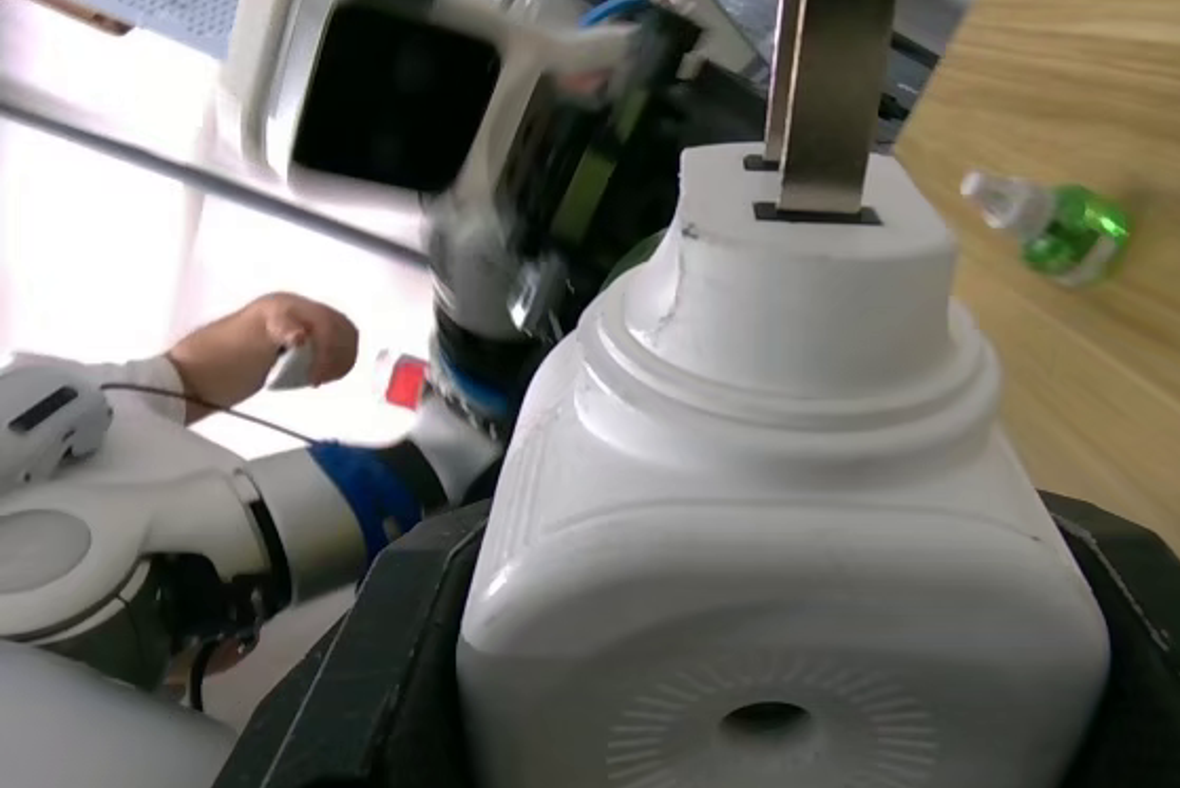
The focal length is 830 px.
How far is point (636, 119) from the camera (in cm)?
18.3
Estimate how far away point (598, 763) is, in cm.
7.4
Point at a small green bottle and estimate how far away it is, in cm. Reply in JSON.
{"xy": [1071, 231], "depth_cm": 39.5}
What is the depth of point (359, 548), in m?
0.34
